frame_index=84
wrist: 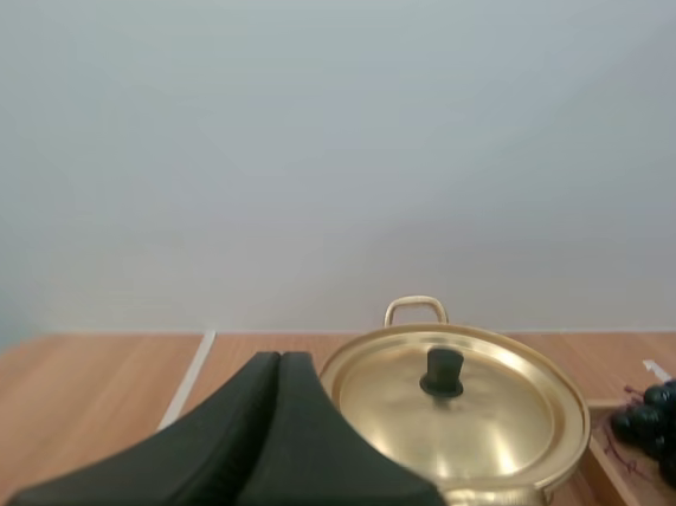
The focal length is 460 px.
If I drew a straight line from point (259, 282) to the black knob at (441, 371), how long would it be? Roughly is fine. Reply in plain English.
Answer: distance from point (259, 282) to the black knob at (441, 371) is roughly 27 centimeters
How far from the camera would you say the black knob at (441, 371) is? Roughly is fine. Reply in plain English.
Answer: Measured from the camera, the black knob at (441, 371) is 28 centimeters away.
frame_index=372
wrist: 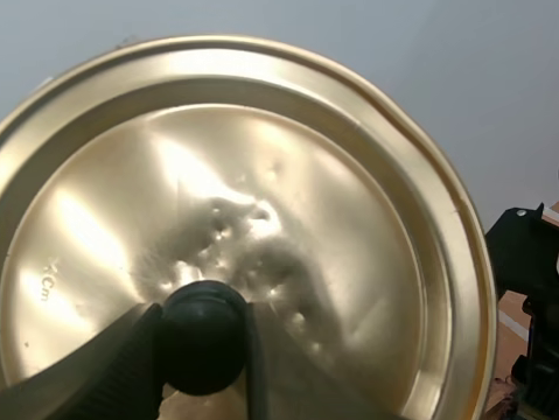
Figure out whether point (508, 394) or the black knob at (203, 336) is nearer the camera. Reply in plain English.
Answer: In the depth comparison of the black knob at (203, 336) and point (508, 394), the closer one is the black knob at (203, 336).
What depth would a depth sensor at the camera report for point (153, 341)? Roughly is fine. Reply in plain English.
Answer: The estimated depth of point (153, 341) from the camera is 11 centimeters.
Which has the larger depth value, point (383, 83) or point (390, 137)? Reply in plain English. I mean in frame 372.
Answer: Given point (383, 83) and point (390, 137), the farther one from the lens is point (383, 83).
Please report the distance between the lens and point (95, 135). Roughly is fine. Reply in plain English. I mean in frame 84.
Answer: Judging by eye, point (95, 135) is 44 centimeters from the camera.
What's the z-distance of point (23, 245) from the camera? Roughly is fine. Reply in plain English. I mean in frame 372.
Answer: The scene depth at point (23, 245) is 14 centimeters.
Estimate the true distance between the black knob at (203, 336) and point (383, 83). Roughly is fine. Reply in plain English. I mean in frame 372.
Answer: Taking depth into account, the black knob at (203, 336) and point (383, 83) are 36 centimeters apart.
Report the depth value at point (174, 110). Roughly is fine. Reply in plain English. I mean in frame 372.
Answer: The distance between the lens and point (174, 110) is 15 centimeters.
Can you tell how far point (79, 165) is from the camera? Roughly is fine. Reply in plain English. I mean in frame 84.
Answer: Seen from the camera, point (79, 165) lies at a depth of 45 centimeters.
